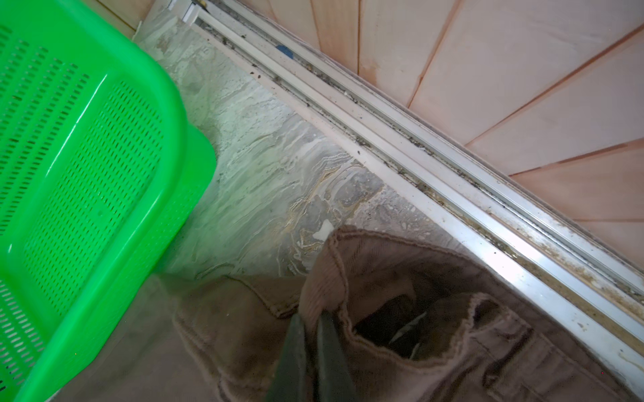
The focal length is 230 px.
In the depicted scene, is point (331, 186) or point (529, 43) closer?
point (529, 43)

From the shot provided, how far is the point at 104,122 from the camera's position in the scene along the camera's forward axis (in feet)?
0.910

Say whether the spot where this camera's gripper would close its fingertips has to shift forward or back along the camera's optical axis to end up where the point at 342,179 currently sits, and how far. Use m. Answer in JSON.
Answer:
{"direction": "forward", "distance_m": 0.121}

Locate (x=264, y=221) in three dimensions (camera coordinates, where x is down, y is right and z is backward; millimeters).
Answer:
(23, -43, -232)

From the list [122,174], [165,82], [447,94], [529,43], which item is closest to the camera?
[529,43]

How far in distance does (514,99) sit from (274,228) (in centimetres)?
21.1

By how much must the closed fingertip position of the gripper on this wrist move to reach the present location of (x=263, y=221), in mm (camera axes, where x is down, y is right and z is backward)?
(-27, -44, -138)

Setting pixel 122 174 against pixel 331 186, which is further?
pixel 122 174

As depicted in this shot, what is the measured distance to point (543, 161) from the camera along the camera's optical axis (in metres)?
0.180

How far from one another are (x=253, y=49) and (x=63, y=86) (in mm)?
221

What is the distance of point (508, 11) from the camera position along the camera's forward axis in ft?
0.376

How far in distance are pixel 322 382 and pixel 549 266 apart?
9.45 inches

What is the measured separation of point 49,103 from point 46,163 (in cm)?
7.5

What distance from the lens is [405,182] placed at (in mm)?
217

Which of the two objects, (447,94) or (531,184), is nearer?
(447,94)

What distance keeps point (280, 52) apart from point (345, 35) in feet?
0.330

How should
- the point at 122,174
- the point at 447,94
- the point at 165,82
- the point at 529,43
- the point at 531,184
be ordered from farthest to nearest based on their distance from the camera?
the point at 122,174 > the point at 531,184 > the point at 447,94 > the point at 165,82 > the point at 529,43

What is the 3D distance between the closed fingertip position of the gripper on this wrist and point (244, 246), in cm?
15.6

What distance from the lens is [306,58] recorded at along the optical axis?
0.278 m

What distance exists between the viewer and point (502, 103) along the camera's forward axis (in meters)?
0.162

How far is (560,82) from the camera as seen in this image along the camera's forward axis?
0.126 m

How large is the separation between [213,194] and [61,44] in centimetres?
21.5

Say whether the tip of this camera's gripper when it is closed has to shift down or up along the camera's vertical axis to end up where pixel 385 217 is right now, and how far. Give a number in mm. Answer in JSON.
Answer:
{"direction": "up", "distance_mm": 33}

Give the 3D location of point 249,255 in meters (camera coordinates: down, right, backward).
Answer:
(0.056, -0.059, -0.235)

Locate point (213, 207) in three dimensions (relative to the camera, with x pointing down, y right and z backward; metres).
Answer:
(0.011, -0.101, -0.246)

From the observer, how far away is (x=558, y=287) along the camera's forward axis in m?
0.194

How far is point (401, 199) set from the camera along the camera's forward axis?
202 mm
